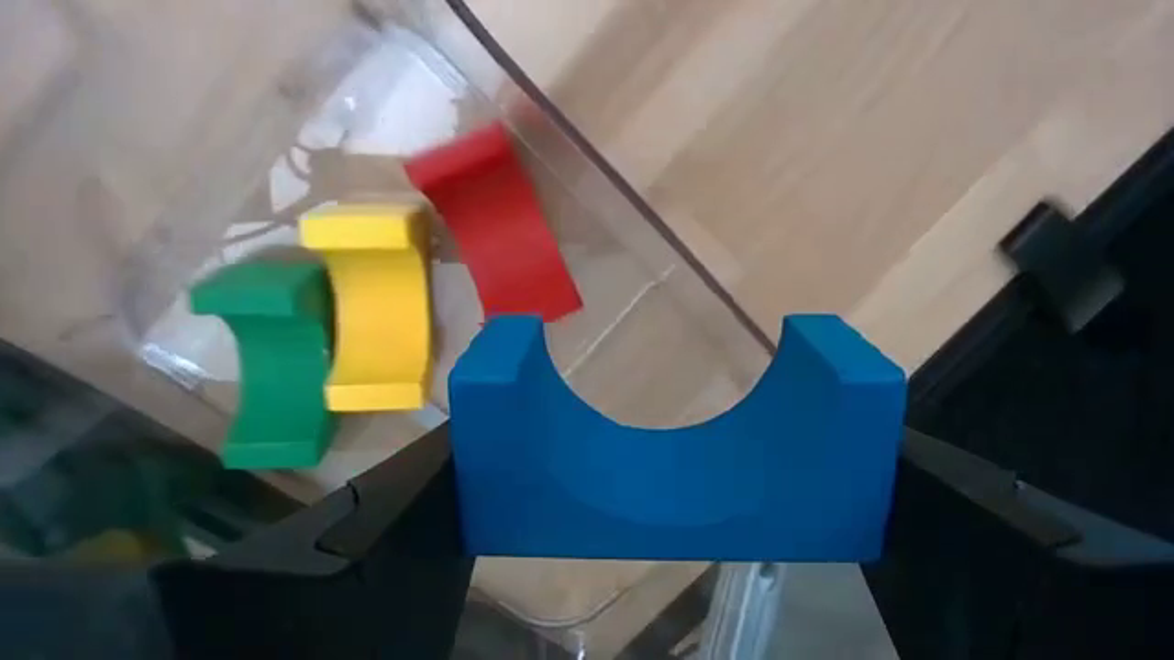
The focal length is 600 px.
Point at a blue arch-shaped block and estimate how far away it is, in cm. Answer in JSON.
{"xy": [677, 450], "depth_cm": 9.6}
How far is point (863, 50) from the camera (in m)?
0.205
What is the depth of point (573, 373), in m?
0.233
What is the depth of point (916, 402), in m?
0.263
